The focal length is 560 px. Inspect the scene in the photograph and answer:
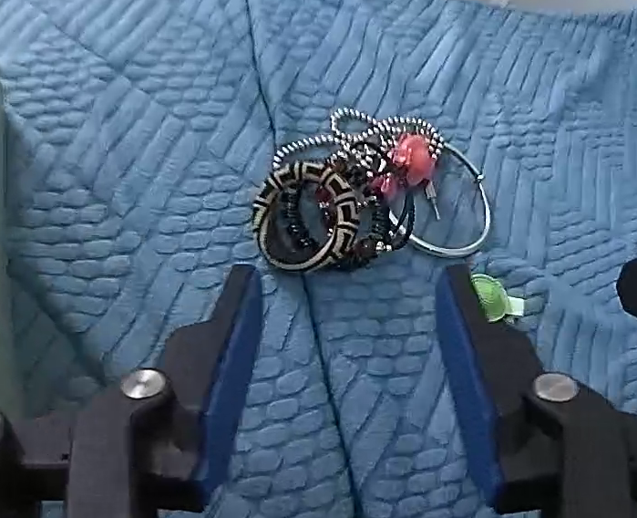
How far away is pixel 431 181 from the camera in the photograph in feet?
0.927

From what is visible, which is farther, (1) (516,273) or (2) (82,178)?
(1) (516,273)

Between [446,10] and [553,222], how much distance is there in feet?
0.567

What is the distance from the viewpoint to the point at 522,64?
0.364 m

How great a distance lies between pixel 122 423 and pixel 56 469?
0.014m

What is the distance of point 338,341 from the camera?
0.233m

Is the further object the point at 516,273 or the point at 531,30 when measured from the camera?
the point at 531,30

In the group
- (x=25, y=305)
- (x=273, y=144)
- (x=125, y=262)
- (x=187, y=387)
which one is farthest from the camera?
(x=273, y=144)

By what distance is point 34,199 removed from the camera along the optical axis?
8.92 inches

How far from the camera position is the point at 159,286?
0.225 metres

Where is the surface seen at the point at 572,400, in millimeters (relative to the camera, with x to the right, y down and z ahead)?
(37, 23, 77)

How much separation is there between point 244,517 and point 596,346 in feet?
0.634

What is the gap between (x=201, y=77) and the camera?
0.908 feet

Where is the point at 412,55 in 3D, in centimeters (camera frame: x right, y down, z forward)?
(5.9, -12.6, 32.9)

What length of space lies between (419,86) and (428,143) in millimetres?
59

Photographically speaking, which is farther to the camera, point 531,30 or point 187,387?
point 531,30

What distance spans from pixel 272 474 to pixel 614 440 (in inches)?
6.21

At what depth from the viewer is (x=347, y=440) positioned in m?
0.218

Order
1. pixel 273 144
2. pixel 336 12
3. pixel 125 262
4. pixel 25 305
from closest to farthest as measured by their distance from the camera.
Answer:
pixel 25 305
pixel 125 262
pixel 273 144
pixel 336 12

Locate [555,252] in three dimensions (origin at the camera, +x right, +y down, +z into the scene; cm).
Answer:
(13.0, 0.0, 29.2)

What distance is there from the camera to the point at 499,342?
94 mm

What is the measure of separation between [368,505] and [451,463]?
39mm

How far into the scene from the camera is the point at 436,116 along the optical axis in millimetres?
310
